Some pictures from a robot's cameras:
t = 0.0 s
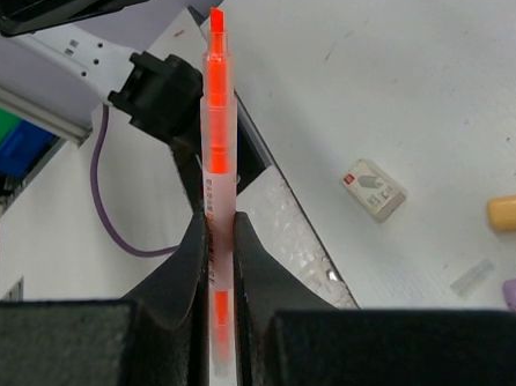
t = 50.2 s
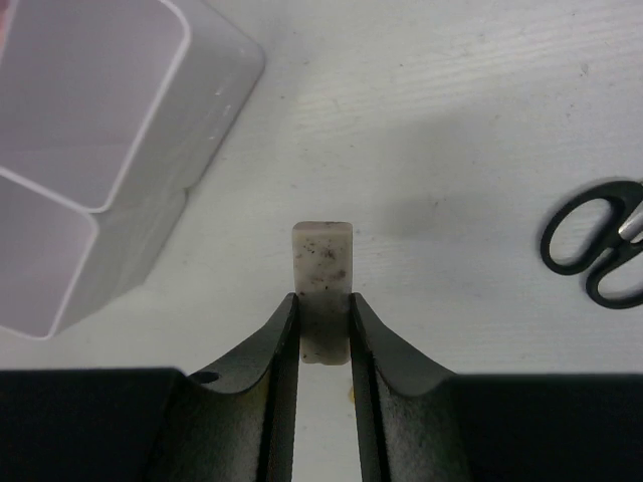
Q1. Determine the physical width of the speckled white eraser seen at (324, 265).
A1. 1.9 cm

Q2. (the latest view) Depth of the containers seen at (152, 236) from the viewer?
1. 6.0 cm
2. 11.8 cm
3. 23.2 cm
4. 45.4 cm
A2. 3.

